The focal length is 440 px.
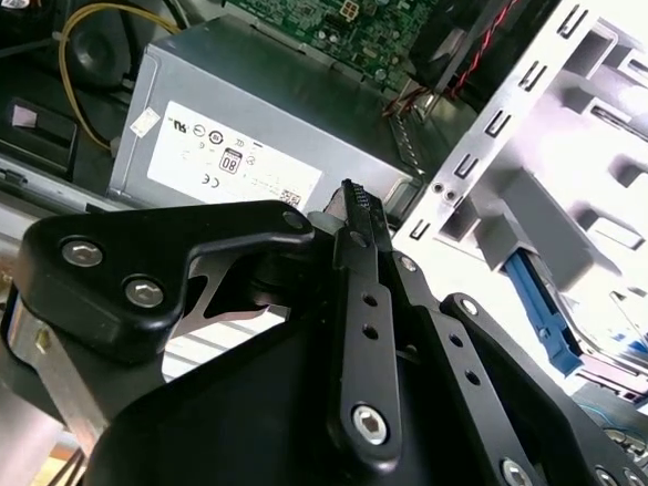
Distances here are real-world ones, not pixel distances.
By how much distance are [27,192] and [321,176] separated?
146 mm

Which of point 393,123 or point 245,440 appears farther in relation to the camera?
point 393,123

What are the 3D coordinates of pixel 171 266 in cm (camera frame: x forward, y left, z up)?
(8.3, 2.9, -0.4)

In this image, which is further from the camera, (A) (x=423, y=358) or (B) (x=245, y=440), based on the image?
(A) (x=423, y=358)

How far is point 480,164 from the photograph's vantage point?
0.19 m

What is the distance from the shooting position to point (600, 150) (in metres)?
0.35

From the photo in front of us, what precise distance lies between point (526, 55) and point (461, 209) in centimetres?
20.9

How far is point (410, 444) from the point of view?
0.07 meters

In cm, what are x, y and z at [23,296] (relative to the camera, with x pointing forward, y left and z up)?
(7.5, 5.2, -0.9)

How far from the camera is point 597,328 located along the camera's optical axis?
0.31 meters

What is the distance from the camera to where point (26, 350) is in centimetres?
8.2

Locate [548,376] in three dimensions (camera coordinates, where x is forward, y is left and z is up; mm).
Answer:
(101, -52, -31)

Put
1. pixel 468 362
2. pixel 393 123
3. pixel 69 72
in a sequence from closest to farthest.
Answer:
pixel 468 362 < pixel 393 123 < pixel 69 72

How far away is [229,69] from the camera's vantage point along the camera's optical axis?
208 millimetres

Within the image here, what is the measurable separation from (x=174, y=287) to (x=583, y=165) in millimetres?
380

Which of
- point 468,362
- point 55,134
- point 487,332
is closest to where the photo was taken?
point 468,362

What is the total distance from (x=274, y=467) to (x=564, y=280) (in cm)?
25.4

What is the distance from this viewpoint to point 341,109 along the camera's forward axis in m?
0.25

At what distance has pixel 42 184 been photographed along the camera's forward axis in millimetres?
212

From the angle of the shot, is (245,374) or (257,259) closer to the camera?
(245,374)

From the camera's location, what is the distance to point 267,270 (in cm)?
11.1

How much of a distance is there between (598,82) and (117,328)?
37.5 cm

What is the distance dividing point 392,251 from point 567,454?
6.6 cm
